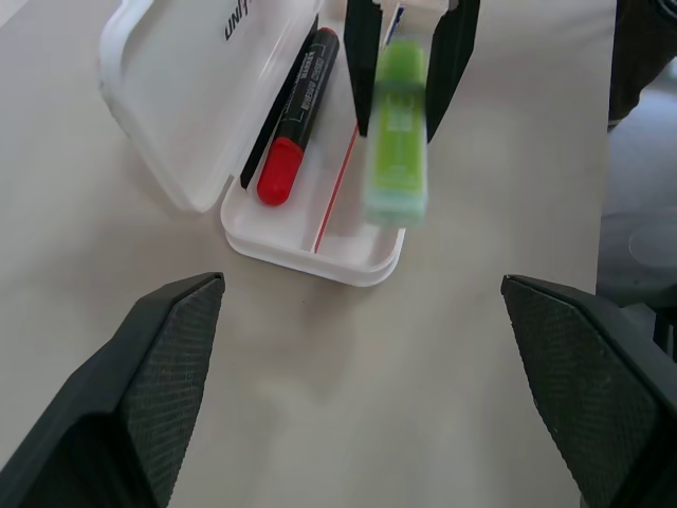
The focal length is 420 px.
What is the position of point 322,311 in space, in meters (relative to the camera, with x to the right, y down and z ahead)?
(-0.008, 0.027, 0.201)

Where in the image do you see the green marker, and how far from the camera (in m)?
(399, 137), 0.153 m

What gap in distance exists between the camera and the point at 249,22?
7.81 inches

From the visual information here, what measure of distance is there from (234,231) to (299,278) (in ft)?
0.132

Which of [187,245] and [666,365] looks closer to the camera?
[666,365]

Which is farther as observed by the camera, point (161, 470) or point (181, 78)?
point (181, 78)

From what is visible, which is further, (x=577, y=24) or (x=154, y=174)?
(x=577, y=24)

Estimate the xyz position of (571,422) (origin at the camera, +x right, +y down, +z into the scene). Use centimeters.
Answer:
(4.2, 3.0, 7.3)

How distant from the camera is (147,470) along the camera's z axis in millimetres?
62

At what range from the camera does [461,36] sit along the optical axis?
0.149 m

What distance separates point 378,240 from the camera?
0.215 metres

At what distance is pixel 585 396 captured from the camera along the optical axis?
0.070 m

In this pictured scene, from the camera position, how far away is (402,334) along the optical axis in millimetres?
196

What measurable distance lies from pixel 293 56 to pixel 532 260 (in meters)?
0.171

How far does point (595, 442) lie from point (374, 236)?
6.16 inches

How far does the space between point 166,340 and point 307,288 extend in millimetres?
138

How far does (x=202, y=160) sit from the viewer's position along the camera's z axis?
0.174 metres

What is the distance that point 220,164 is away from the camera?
0.185 metres
